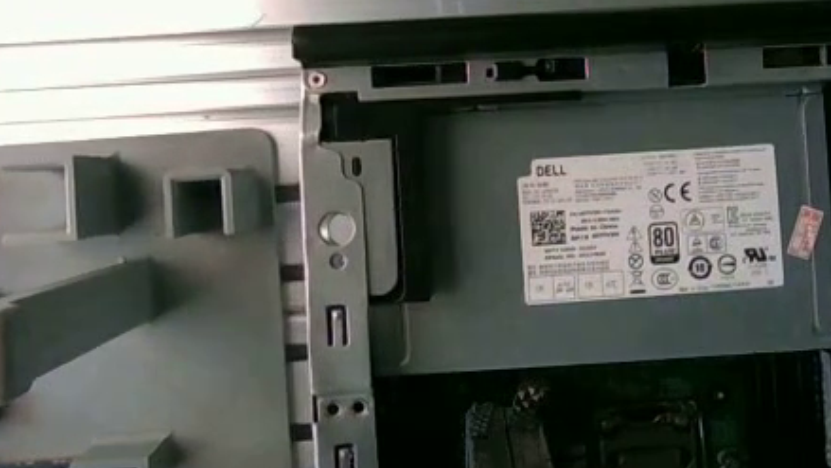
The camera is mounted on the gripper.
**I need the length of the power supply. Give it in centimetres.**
12.1 centimeters

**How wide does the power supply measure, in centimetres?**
7.9 centimeters

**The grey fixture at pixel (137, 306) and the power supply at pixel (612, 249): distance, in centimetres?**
23.8 centimeters

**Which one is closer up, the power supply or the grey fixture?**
the power supply

